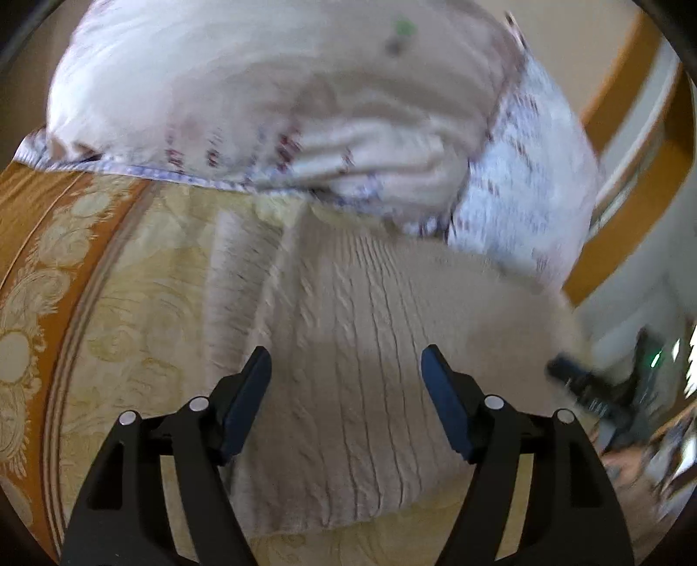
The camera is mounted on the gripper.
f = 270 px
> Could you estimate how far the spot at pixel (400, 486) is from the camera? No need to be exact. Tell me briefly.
12cm, roughly.
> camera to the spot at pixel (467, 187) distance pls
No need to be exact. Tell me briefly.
Around 32cm.
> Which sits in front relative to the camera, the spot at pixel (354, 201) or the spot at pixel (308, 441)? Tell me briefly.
The spot at pixel (308, 441).
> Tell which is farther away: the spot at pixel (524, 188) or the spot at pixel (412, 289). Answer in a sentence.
The spot at pixel (524, 188) is further.
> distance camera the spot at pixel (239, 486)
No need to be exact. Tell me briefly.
Approximately 9cm.
